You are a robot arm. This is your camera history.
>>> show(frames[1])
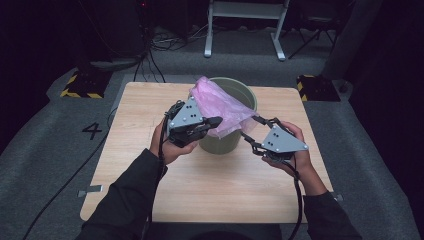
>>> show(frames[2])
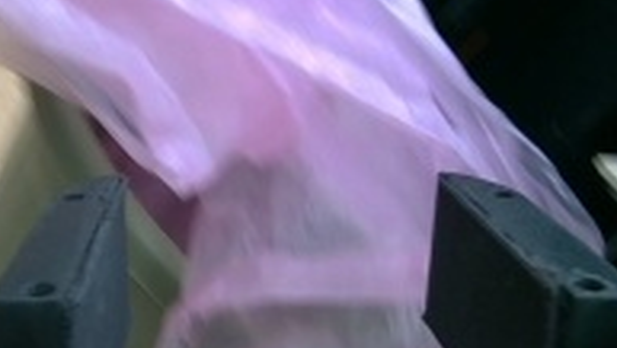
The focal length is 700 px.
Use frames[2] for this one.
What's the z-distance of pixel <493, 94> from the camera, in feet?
I'd say 6.3ft.

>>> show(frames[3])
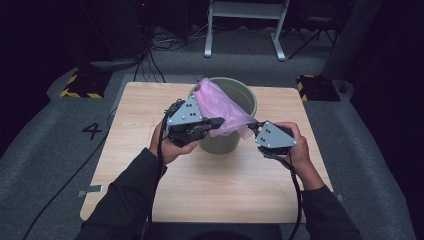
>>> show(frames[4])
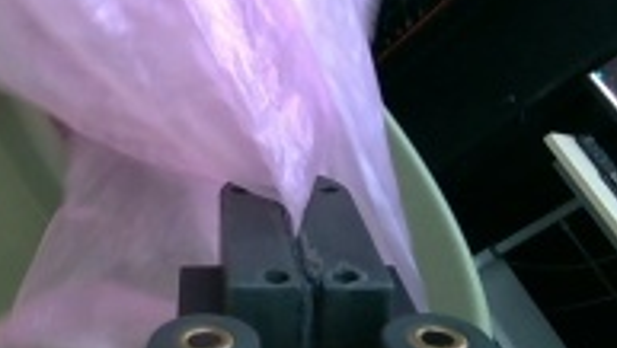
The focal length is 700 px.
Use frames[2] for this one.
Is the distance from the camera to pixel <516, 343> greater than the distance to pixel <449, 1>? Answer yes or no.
No

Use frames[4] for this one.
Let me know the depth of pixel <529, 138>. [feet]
Roughly 5.9ft.

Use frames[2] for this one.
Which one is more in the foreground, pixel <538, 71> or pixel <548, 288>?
Pixel <548, 288> is in front.

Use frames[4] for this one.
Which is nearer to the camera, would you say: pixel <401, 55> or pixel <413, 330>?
Closer: pixel <413, 330>

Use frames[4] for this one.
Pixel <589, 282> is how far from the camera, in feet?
Pixel <589, 282> sits about 6.6ft away.

